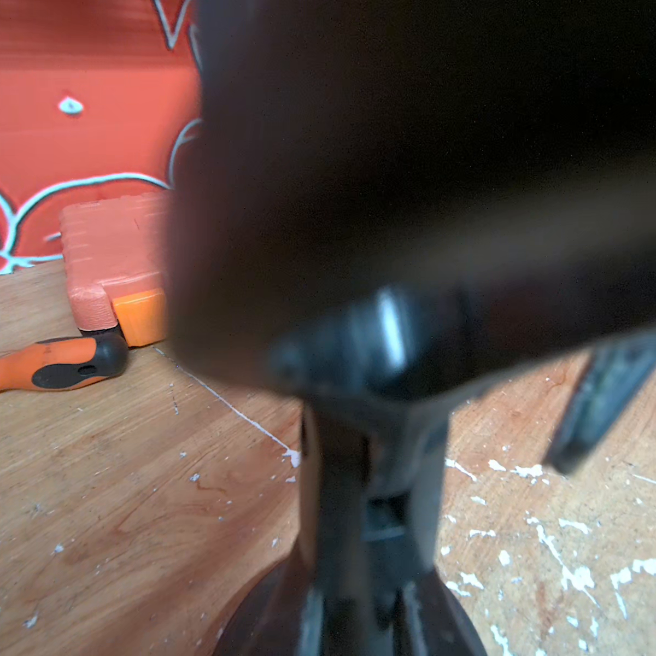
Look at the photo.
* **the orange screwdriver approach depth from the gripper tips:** 142 millimeters
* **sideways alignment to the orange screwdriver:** 193 millimeters to the left
